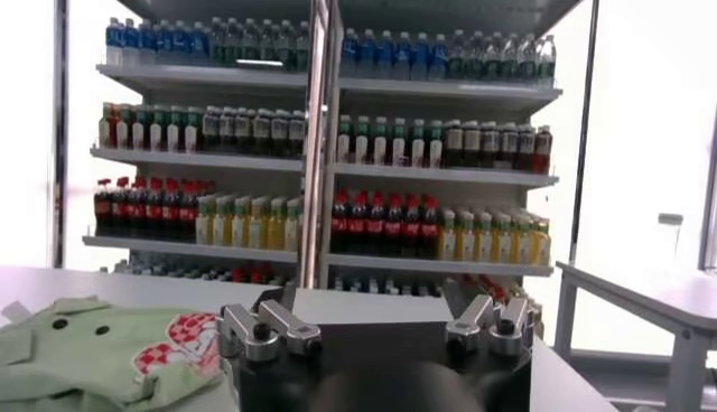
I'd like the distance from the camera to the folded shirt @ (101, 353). Around 38 centimetres.
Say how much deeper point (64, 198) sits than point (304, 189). Something like 78 centimetres.
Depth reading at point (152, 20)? Roughly 177 centimetres from the viewpoint.
